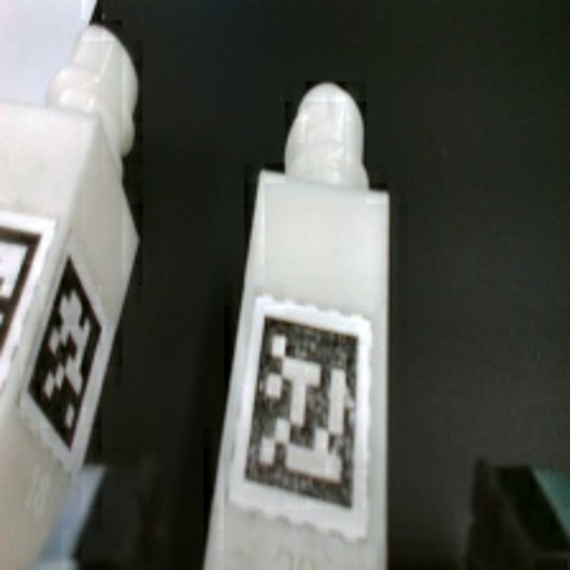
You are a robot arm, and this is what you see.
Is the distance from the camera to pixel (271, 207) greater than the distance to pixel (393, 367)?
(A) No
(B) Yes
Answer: (A) No
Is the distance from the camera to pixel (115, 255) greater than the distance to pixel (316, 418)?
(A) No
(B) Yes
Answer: (B) Yes
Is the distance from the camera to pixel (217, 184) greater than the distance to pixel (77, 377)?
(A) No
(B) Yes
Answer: (B) Yes
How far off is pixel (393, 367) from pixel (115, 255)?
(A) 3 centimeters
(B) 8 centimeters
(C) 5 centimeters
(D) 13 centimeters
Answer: (B) 8 centimeters
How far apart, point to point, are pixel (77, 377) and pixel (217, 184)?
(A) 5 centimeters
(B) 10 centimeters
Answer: (A) 5 centimeters
